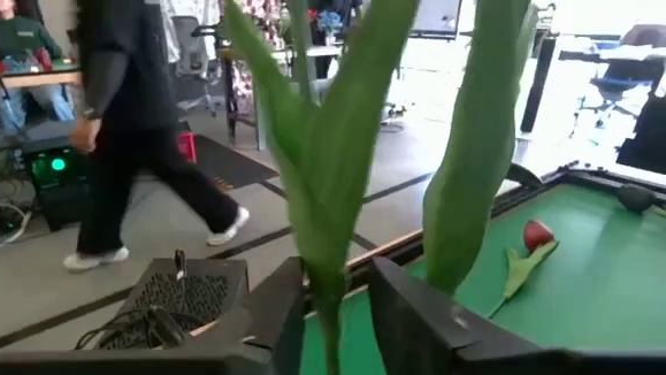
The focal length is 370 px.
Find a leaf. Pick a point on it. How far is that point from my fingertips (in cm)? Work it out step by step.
Where the fingertips would meet: pixel (336, 275), depth ≈ 11.0 cm
Leaf: pixel (477, 157), depth ≈ 8.9 cm
Ahead = object depth - fingertip depth = 8.9 - 11.0 = -2.1 cm
Right of the fingertips ≈ 3.2 cm
Down from the fingertips ≈ -3.2 cm
Straight-line distance = √(ahead² + right² + down²) = √((-2.1)² + 3.2² + (-3.2)²) = 5.0 cm
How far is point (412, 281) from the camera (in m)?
0.09
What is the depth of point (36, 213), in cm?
230.9
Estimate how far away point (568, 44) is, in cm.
347.7
